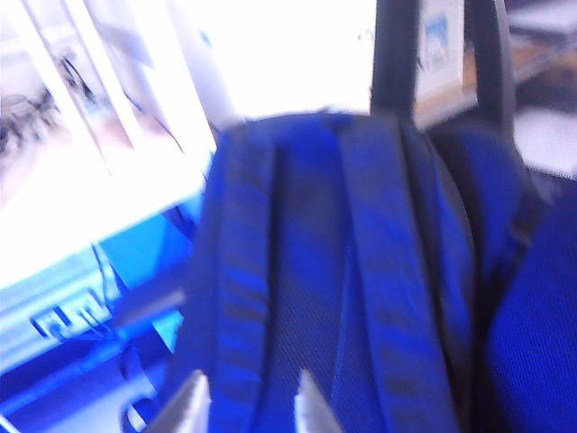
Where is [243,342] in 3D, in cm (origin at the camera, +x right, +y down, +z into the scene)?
(-5.2, 13.2, 42.7)

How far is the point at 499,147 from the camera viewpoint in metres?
0.337

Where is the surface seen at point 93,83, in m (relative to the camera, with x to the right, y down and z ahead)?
(-0.438, -0.288, 0.901)

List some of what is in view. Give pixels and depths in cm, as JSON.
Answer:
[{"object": "backpack", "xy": [333, 271], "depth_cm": 41.0}]

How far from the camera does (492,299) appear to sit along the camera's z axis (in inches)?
14.39

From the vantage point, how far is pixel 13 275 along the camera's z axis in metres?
0.503

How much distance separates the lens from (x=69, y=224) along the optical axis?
1.783ft

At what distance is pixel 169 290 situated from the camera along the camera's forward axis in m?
0.534

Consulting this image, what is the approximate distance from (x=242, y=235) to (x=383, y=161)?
168 millimetres

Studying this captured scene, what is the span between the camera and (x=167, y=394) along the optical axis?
468 mm

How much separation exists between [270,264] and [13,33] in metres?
0.859

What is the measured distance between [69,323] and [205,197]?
1.033m

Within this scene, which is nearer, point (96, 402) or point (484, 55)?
point (484, 55)

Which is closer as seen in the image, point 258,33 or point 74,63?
point 258,33

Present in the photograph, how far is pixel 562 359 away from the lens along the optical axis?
0.984ft

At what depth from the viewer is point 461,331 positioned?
1.184 ft

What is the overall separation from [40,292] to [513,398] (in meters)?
1.246

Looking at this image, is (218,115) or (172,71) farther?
(218,115)
